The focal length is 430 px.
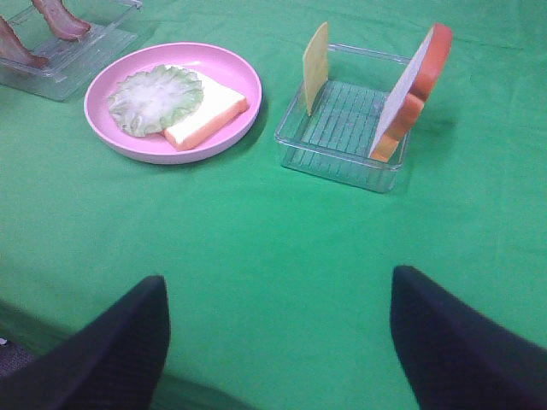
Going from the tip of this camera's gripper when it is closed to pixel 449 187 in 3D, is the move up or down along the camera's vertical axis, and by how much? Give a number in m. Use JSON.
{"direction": "up", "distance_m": 0.034}

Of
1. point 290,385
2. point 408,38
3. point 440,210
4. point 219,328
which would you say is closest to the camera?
point 290,385

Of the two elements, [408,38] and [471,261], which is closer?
[471,261]

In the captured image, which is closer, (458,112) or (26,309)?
(26,309)

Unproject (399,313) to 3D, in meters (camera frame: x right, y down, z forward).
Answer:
(0.033, 0.032, 0.113)

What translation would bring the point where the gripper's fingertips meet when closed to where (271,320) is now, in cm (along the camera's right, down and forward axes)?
(-0.2, 8.0, 24.2)

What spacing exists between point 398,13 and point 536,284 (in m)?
0.479

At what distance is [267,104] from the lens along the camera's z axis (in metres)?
0.543

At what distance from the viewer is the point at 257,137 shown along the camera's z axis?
19.82 inches

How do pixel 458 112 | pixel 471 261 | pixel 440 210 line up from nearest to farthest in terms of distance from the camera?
pixel 471 261, pixel 440 210, pixel 458 112

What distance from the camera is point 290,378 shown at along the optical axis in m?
0.334

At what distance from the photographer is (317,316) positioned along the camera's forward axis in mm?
365

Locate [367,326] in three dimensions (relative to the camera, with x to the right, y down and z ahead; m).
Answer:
(0.079, 0.115, 0.360)

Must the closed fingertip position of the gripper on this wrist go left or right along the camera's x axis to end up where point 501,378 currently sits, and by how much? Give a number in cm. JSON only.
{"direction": "right", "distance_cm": 3.6}

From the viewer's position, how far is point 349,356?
1.130 ft

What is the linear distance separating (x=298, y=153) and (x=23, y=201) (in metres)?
0.288

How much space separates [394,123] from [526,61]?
12.70 inches

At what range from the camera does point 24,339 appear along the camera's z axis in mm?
403

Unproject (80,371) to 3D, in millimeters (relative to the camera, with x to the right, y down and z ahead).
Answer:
(-32, 30, 72)

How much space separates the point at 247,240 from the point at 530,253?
26.8 cm

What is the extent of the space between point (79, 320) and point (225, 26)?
0.478m

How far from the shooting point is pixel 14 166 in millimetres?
474

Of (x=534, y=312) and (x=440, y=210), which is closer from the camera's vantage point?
(x=534, y=312)

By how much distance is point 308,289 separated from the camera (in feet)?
1.249

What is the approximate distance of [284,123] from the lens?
466 millimetres

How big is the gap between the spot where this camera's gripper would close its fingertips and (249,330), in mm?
253

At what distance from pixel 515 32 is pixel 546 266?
0.421 metres
